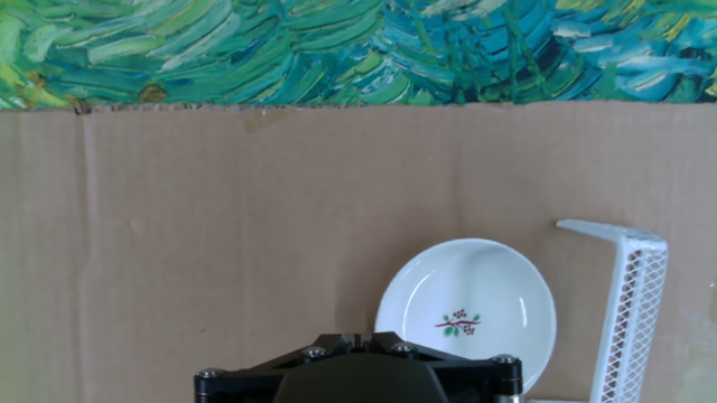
Along the camera's viewing axis, the plate seen at (493,286) is 29.2 cm out.
Going straight from the spot at pixel (81,175) to the plate seen at (493,286) covers 23.4 cm.
The photo places the spot at pixel (430,291) at a depth of 29.0 cm.
Along the camera's viewing axis, the spot at pixel (275,326) is 29.0 cm out.
Relative to the camera, the spot at pixel (372,88) sits at a depth of 28.7 cm.
